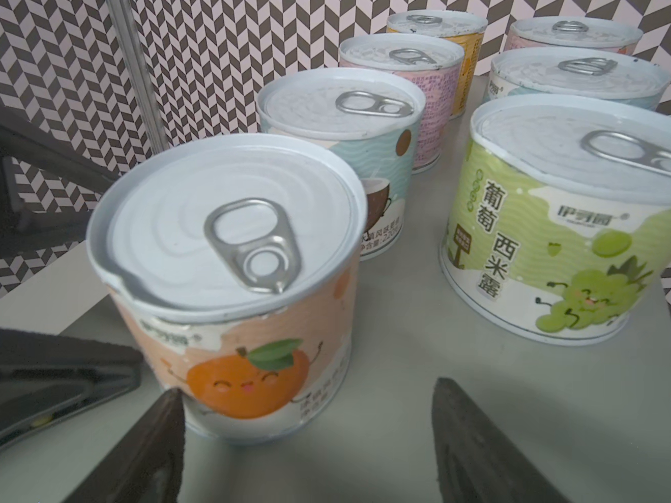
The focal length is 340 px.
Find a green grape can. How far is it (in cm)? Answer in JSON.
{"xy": [593, 181], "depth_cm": 9.8}
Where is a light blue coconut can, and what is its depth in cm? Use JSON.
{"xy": [616, 78], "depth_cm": 15.9}
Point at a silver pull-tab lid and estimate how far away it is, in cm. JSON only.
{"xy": [278, 245], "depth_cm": 8.3}
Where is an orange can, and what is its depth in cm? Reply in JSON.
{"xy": [461, 27], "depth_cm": 24.7}
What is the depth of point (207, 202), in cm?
9.9
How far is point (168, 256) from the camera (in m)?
0.083
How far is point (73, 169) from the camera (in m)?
0.143
